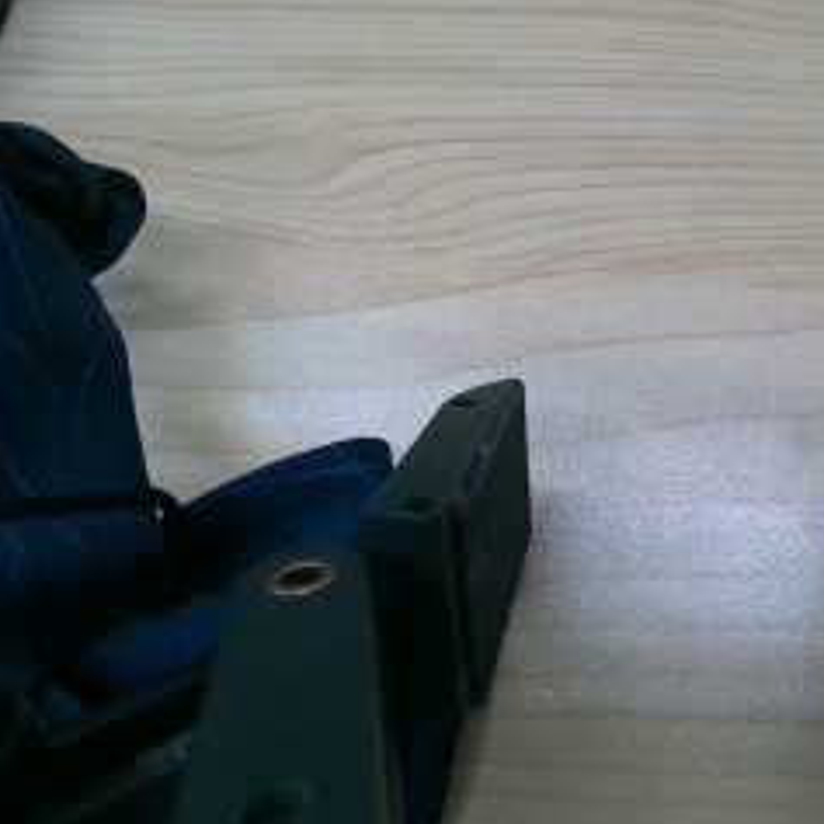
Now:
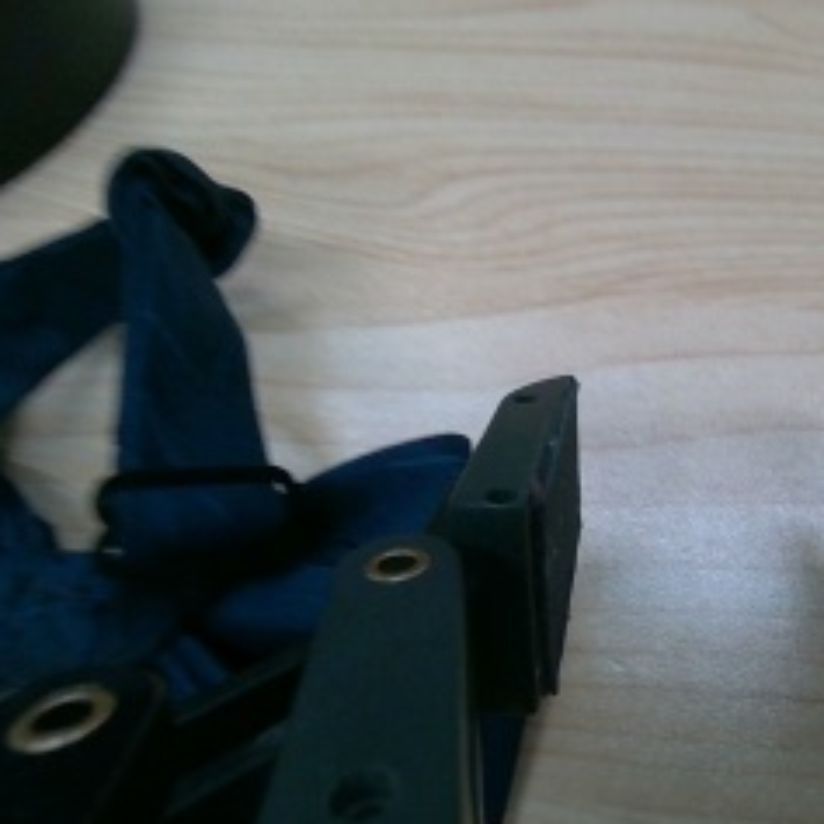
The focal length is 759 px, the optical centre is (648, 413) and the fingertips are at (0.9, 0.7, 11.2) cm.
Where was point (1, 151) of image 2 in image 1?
out of view
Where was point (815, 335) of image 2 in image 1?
[761, 314]
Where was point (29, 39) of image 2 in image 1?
out of view
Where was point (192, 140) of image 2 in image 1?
[74, 115]
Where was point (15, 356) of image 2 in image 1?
out of view
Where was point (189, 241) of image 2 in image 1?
[50, 230]
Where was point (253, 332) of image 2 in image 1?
[143, 330]
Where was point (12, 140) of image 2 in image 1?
out of view
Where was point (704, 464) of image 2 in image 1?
[642, 461]
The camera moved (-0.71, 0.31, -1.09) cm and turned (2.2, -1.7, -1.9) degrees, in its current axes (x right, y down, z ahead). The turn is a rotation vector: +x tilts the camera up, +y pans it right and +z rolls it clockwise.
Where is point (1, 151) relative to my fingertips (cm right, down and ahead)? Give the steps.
Same point in image 1: out of view, so can't triangulate
Depth ≈ 15.7 cm
Right of the camera = (x − centre x) × depth / focal length = (1 − 648) × 15.7 / 759 = -13.4 cm
Down from the camera = (y − centre y) × depth / focal length = (151 − 413) × 15.7 / 759 = -5.4 cm
From the fingertips = (right, down, depth) − fingertips = (-13.4, -5.4, 15.7) − (0.9, 0.7, 11.2) = (-14.3, -6.1, 4.5) cm
Is that point where the fingertips would close? no
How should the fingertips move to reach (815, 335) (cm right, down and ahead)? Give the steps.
Same point in image 1: (761, 314)
Lens distortion: small
Without the rotation = (761, 314) rotated by (-2.2, 1.7, 1.9) degrees = (786, 347)
Shift in x = 786 − 815 = -29 px
Pixels from centre = 786 − 648 = 138 px
Depth = (focal length × move right − pixels from centre × move ahead) / shift = (759 × (-0.71) − 138 × (-1.09)) / (-29) = (-538.89 − (-150.42)) / (-29) = -388.47 / (-29) = 13.4 cm
Right of the camera = (x − centre x) × depth / focal length = (815 − 648) × 13.4 / 759 = 2.9 cm
Down from the camera = (y − centre y) × depth / focal length = (335 − 413) × 13.4 / 759 = -1.4 cm
From the fingertips = (right, down, depth) − fingertips = (2.9, -1.4, 13.4) − (0.9, 0.7, 11.2) = (2.0, -2.1, 2.2) cm
Is that point where the fingertips would close? no
